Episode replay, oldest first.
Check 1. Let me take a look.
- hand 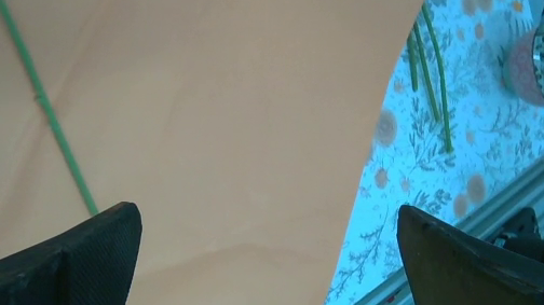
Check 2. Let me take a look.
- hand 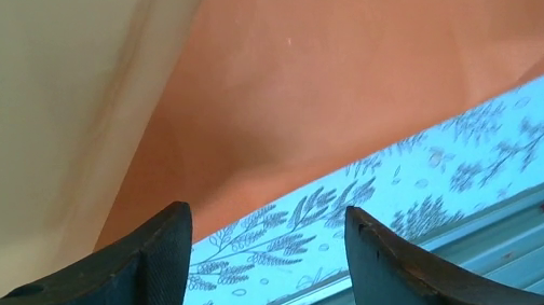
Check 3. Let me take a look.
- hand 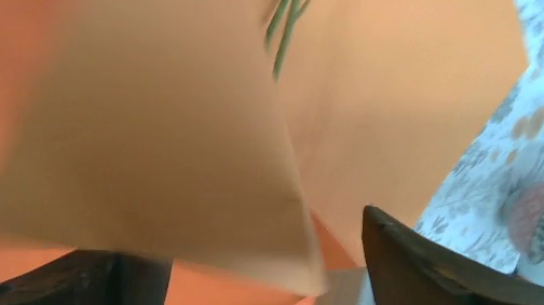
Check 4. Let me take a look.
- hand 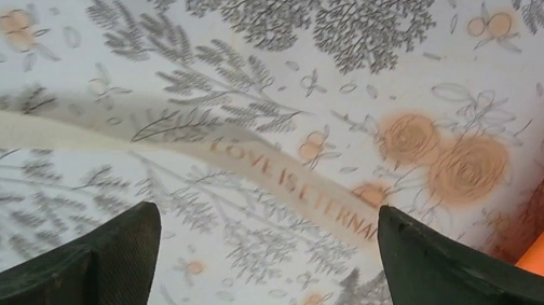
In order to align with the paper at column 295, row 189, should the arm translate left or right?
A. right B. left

A

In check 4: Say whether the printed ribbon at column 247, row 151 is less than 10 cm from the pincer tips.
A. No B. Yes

B

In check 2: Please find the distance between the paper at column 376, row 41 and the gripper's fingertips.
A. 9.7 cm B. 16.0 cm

A

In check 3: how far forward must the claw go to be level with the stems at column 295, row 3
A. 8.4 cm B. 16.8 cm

B

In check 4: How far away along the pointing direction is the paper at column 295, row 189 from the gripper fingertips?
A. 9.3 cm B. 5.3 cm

B

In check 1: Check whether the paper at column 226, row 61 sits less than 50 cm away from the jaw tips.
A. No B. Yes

B

